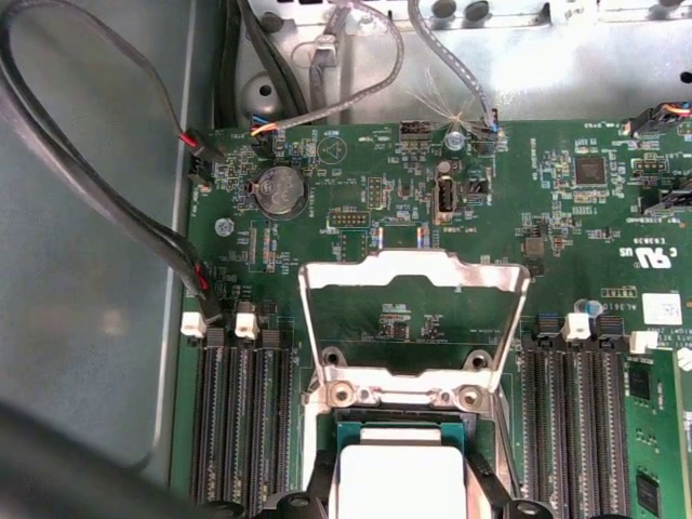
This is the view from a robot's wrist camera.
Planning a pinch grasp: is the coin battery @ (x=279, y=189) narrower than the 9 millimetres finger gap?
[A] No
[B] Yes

[A] No

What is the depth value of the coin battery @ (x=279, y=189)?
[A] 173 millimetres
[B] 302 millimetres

[A] 173 millimetres

